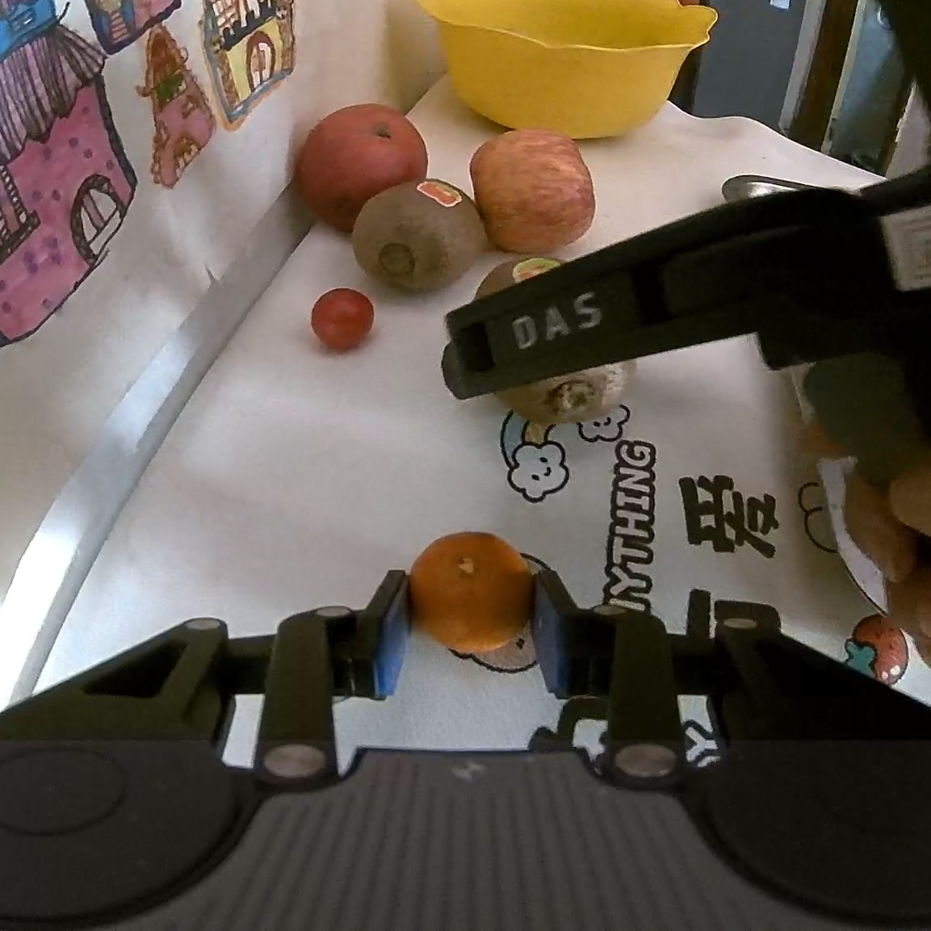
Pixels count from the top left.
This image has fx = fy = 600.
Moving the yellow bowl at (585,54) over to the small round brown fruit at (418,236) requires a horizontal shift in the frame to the left.
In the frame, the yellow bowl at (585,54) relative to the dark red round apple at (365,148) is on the right.
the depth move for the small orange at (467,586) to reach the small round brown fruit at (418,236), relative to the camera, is farther
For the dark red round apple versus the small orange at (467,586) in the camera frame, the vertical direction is up.
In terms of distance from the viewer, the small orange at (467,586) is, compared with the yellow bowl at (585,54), closer.
